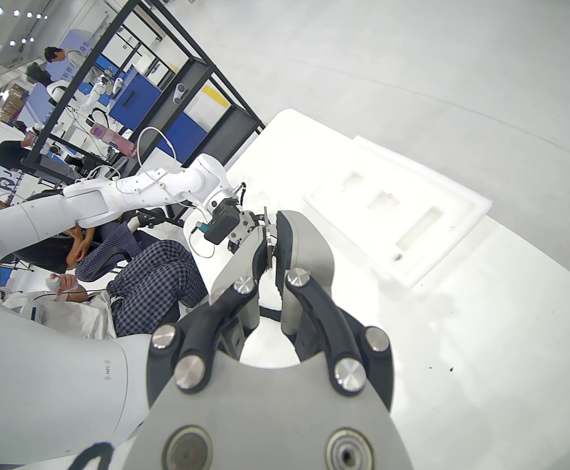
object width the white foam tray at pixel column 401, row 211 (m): 0.207
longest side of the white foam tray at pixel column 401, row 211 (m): 0.293
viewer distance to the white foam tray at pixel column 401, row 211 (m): 0.410
